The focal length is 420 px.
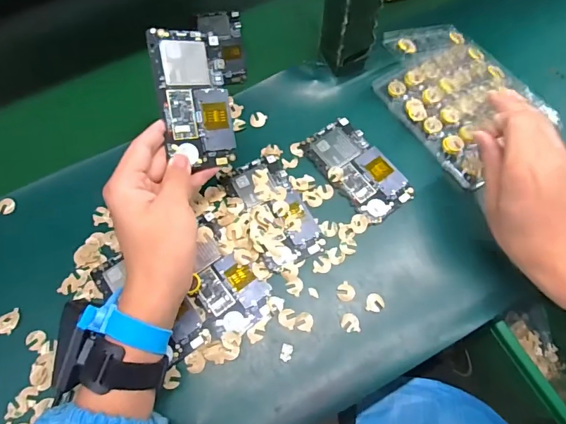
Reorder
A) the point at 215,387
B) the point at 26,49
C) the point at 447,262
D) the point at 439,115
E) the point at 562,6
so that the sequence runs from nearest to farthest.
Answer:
the point at 215,387 → the point at 447,262 → the point at 439,115 → the point at 562,6 → the point at 26,49

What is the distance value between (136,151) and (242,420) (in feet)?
0.831

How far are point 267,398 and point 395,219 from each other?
0.726 ft

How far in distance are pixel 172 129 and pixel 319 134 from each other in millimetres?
177

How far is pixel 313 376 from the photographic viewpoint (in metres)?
0.391

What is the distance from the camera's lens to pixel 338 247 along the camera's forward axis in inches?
17.26

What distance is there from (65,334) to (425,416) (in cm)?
42.3

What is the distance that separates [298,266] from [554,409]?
0.366 metres

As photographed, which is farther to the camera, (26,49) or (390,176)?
(26,49)

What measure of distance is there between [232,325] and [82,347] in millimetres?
131

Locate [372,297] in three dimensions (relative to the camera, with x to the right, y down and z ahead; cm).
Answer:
(8.9, 8.4, 41.8)

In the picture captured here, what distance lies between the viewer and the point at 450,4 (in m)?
0.593

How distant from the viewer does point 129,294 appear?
33.1 centimetres

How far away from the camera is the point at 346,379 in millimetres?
388

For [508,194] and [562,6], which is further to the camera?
[562,6]

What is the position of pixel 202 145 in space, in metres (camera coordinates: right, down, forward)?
(-0.075, -0.062, 0.394)

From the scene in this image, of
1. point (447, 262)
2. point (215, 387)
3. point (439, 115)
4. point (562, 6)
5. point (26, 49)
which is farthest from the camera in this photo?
point (26, 49)

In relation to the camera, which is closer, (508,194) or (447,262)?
(508,194)

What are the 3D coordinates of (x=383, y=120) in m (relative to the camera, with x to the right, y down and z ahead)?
(0.118, -0.108, 0.496)

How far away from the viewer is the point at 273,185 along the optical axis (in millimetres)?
458

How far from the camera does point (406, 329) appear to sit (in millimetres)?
409

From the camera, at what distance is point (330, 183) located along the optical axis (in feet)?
1.529

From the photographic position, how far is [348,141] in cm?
48.2
